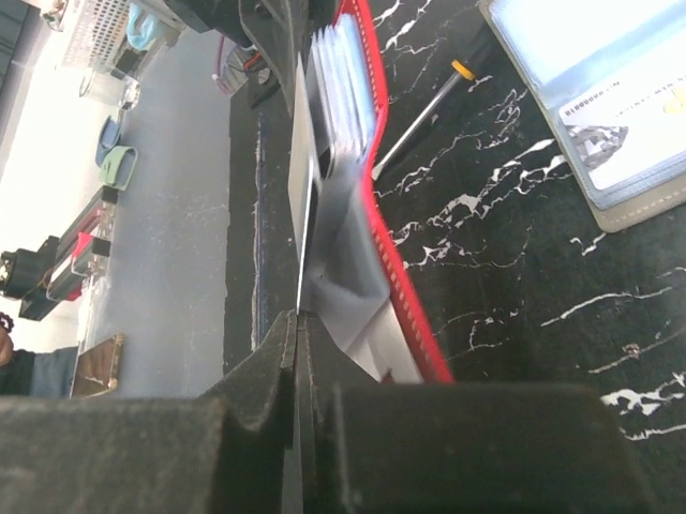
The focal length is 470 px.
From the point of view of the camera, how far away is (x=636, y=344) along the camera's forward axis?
8.08 inches

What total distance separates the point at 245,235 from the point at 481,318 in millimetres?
267

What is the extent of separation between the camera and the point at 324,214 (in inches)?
6.05

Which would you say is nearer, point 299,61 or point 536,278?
point 299,61

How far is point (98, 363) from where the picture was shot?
0.64 metres

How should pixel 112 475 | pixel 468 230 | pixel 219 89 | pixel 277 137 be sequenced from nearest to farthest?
pixel 112 475
pixel 468 230
pixel 277 137
pixel 219 89

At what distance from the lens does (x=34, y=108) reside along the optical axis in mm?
2233

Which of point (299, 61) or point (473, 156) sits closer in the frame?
point (299, 61)

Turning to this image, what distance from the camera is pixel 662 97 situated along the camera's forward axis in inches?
8.39

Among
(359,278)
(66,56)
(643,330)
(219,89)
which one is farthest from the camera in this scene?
(66,56)

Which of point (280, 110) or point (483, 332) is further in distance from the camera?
point (280, 110)

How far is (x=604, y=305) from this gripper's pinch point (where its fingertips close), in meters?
0.15

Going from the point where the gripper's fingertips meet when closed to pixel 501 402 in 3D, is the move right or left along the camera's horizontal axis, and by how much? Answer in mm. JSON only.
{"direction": "right", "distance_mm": 32}

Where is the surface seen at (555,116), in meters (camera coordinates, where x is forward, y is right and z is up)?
(0.247, 0.108, 0.072)

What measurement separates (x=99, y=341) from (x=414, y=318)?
0.69 meters

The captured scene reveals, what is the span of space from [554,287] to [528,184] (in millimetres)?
59

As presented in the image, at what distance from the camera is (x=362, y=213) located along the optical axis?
14.9cm

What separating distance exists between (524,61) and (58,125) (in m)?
2.61

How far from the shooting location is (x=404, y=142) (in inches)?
13.03

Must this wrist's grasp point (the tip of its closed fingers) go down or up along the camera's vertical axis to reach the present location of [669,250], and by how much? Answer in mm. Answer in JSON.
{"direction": "up", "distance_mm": 22}

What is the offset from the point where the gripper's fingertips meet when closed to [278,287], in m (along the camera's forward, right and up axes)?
(0.250, -0.036, -0.007)

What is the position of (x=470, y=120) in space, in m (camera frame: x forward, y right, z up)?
(0.300, 0.079, 0.086)

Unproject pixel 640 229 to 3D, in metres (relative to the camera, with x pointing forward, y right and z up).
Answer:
(0.216, 0.131, 0.012)

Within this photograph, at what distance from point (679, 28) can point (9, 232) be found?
237.7 cm

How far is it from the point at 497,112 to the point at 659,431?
0.18 metres

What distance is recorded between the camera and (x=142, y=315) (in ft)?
1.96

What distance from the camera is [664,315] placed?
0.20 meters
